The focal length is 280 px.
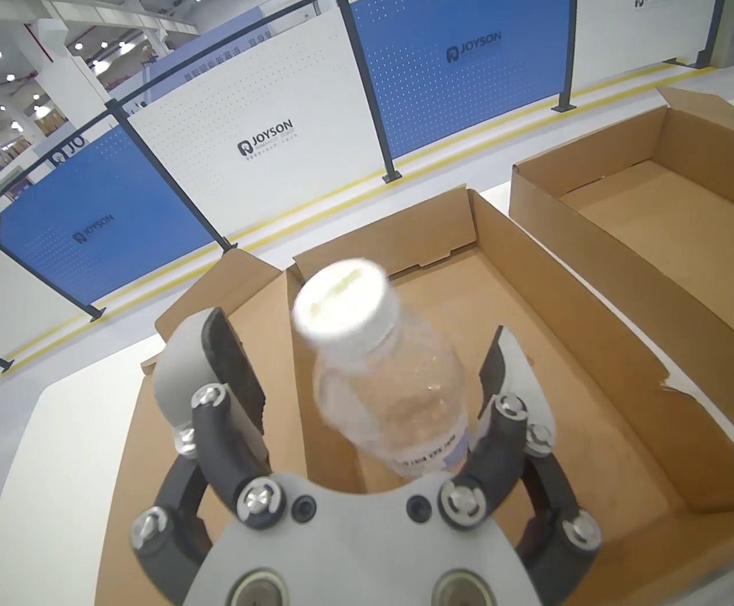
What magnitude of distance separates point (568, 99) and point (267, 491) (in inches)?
116.76

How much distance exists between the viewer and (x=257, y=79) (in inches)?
62.98

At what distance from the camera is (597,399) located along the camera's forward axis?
19.6 centimetres

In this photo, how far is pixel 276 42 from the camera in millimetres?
1496

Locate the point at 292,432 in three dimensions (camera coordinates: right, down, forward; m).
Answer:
(-0.048, 0.083, 0.191)

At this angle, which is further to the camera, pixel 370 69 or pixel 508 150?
pixel 508 150

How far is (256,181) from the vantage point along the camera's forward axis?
6.620 feet

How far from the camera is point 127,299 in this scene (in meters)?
2.354

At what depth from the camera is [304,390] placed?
0.711 ft

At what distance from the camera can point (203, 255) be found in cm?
231.0

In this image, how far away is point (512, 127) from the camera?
1980 millimetres

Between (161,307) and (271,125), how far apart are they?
1581 mm

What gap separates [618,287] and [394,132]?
2.165 m

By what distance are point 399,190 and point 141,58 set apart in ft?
8.177

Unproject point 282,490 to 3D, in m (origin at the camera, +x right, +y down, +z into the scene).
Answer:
(-0.018, 0.040, 0.061)

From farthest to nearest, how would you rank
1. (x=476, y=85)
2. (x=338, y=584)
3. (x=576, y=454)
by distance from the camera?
(x=476, y=85)
(x=576, y=454)
(x=338, y=584)

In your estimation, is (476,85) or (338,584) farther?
(476,85)

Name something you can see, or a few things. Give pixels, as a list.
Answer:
- clear bottle (389, 396)
